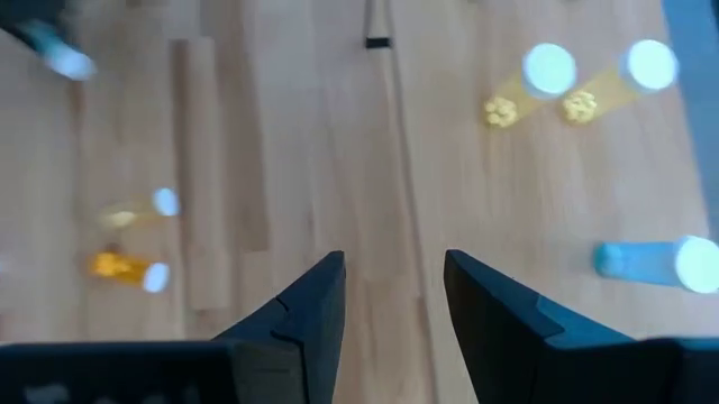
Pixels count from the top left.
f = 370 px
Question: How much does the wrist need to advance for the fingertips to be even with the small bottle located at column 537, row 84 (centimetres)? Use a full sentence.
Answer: Projected onto the approach axis, the distance from the fingertips to the small bottle located at column 537, row 84 comes to 9.1cm.

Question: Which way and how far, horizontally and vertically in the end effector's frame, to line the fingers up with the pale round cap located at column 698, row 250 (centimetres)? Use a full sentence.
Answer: The alignment correction needed for the pale round cap located at column 698, row 250 in the gripper frame is 14.7cm right and 2.7cm down.

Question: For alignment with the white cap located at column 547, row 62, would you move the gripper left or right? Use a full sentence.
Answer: Aligning the TCP with the white cap located at column 547, row 62 requires a shift to the right.

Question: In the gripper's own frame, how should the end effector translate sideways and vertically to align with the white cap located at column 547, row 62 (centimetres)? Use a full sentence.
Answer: The in-plane displacement from the gripper axis to the white cap located at column 547, row 62 amounts to 7.8cm right and 5.8cm up.

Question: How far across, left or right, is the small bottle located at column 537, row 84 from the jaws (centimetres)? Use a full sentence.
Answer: The left-right offset of the small bottle located at column 537, row 84 with respect to the end effector is 7.2cm right.

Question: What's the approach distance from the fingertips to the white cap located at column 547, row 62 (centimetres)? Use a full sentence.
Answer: Along the tool axis, the white cap located at column 547, row 62 sits beyond the tool tip by 9.6cm.

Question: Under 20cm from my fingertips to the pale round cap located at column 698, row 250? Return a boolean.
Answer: True

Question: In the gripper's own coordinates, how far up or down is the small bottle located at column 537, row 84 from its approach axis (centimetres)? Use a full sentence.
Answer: The up/down offset of the small bottle located at column 537, row 84 from the tool axis, in the gripper frame, is 4.7cm up.

